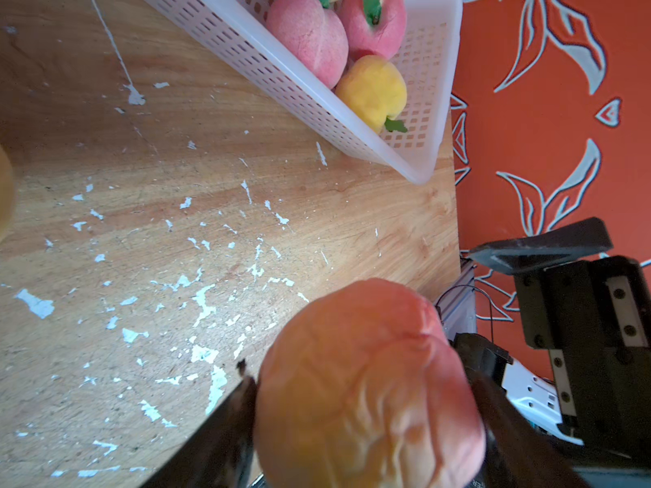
Question: So how far away from us is the surface at [311, 33] in this picture in centimetres? Tell me briefly.
Answer: 21.5 cm, roughly.

Question: Estimate depth: the surface at [187, 394]. Report lengths in centimetres. Tell me briefly.
Answer: Close to 24.7 cm.

Question: Distance, the surface at [634, 31] to the surface at [501, 18] in centimetres? Tell me briefly.
Answer: Roughly 21.6 cm.

Question: which one is more distant the surface at [240, 130] or the surface at [501, 18]
Tell me briefly.
Answer: The surface at [501, 18] sits farther back.

Question: Depth estimate for the surface at [634, 31], please. Report lengths in centimetres. Tell me briefly.
Answer: It's about 37.9 cm away.

